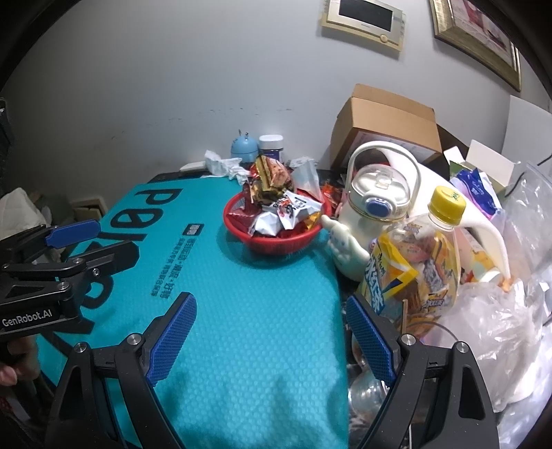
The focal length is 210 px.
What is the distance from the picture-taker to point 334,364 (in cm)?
19.9

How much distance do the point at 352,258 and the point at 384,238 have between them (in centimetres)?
8.2

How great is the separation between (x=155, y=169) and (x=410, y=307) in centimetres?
84.9

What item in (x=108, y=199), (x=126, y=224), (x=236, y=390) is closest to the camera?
(x=236, y=390)

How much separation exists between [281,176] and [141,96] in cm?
63.5

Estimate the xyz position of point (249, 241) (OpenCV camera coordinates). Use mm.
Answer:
(-31, 9, 296)

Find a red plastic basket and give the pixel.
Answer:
(282, 245)

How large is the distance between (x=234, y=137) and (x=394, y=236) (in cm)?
58.8

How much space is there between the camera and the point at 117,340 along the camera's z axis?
21.8 centimetres

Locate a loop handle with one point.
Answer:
(350, 165)

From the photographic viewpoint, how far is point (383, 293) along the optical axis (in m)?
0.157

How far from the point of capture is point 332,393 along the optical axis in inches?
6.80

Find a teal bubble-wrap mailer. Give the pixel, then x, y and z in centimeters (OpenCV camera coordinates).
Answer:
[242, 310], at (-4.0, 10.0, 26.8)

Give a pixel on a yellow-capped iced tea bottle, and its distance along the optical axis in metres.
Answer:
(420, 261), 0.128 metres

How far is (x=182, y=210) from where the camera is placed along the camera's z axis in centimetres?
46.4

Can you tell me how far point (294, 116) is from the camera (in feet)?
1.806

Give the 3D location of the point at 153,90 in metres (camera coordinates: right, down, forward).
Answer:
(-0.400, -0.484, 0.506)

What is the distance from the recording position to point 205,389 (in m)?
0.183

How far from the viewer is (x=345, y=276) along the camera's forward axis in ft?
0.974

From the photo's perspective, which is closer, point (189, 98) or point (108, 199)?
point (189, 98)

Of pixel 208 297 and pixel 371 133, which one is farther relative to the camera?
pixel 371 133
